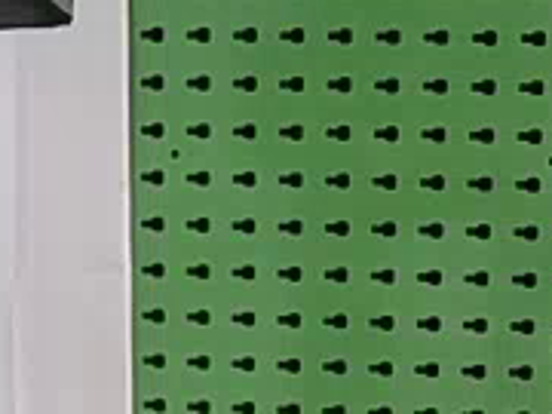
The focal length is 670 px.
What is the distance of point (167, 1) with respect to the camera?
75.0 centimetres

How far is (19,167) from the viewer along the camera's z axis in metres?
0.566

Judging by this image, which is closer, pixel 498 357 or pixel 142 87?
pixel 498 357

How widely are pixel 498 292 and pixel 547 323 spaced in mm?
62

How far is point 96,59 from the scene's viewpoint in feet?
2.295

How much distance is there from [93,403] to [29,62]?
321 mm

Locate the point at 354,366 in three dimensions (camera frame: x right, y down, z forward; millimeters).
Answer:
(84, 172, 702)

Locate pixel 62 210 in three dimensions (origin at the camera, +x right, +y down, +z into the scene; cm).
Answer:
(-18.5, 0.5, 62.9)

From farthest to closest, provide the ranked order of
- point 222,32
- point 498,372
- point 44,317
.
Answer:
point 222,32
point 498,372
point 44,317

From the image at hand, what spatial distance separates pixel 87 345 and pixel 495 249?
0.417m

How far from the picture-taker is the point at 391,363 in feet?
2.274

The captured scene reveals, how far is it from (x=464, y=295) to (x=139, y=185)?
36.9 cm

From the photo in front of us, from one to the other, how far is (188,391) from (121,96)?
1.060ft

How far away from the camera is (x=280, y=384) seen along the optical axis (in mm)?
719

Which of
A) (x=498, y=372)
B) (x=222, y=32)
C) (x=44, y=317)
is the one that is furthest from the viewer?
(x=222, y=32)

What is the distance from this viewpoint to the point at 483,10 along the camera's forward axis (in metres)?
0.679

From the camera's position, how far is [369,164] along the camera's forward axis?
70.1cm

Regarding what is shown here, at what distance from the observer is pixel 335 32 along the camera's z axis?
2.338ft

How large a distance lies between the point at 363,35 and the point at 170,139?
0.233 meters

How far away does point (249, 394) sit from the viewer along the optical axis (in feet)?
2.382

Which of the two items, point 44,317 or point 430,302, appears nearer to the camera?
point 44,317

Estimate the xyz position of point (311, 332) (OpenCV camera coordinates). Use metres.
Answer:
(0.039, 0.136, 0.712)

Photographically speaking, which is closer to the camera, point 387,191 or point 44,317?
point 44,317
